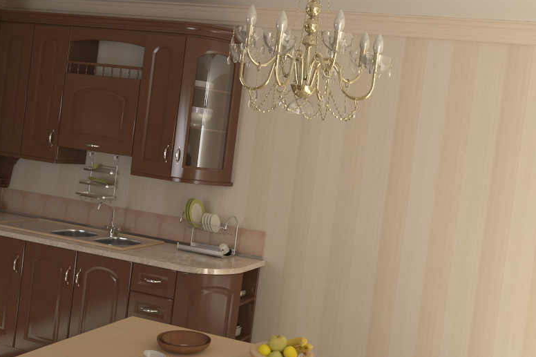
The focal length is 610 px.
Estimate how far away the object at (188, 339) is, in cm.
236.4
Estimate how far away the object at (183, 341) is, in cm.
236.4
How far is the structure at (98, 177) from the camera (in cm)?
439.6
